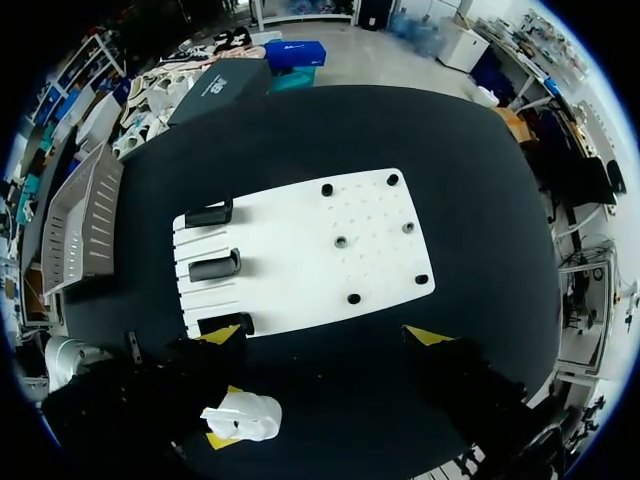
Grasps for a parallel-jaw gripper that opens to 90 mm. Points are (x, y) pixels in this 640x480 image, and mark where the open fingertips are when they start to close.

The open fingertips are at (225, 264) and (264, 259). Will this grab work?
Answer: Yes

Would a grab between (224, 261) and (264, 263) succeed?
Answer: Yes

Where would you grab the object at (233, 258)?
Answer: [[229, 264], [259, 260]]

